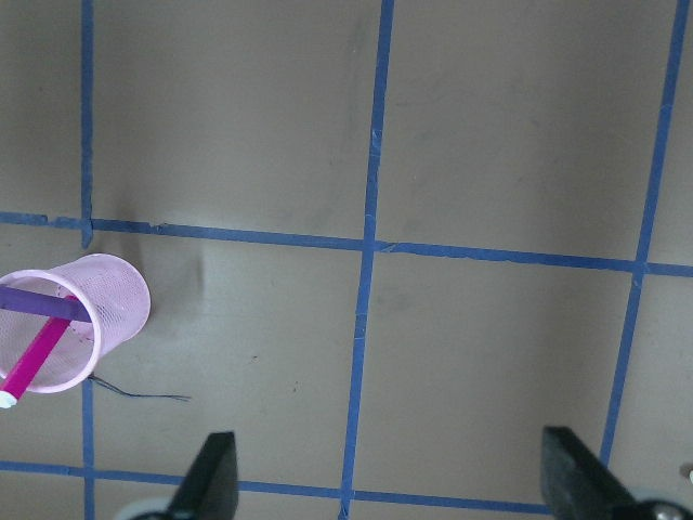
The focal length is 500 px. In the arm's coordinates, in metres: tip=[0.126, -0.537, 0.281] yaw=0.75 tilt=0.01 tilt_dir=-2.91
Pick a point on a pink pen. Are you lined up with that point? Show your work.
Pink pen: pixel (35, 356)
Spot straight below the gripper: (366, 291)
Offset right in the picture ≈ -0.234 m
Offset up in the picture ≈ -0.024 m
Picture right, in the arm's axes = (cos(yaw), sin(yaw)) = (cos(0.75), sin(0.75)) = (0.732, 0.682)
Picture up, in the arm's axes = (-sin(yaw), cos(yaw)) = (-0.682, 0.732)
Move = offset right * picture right + offset up * picture up = -0.234 * (0.732, 0.682) + (-0.024) * (-0.682, 0.732) = (-0.155, -0.177) m
New position = tip + move = (0.126, -0.537) + (-0.155, -0.177) = (-0.029, -0.714) m
Distance to move = sqrt((-0.155)^2 + (-0.177)^2) = 0.235 m
Lined up (within 0.02 m)? 0.235 >= 0.02, so no
